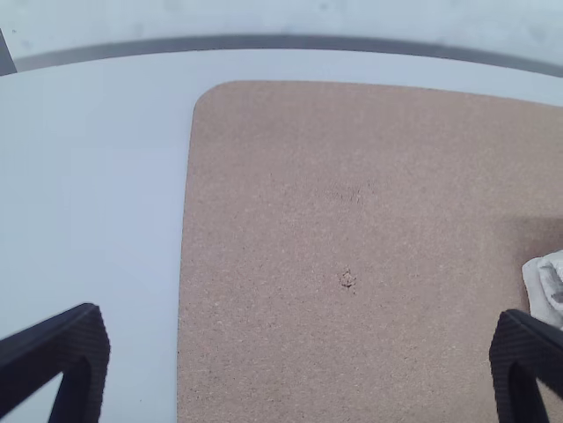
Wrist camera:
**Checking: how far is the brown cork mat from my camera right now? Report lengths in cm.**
35.8

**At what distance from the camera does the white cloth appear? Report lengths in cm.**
34.0

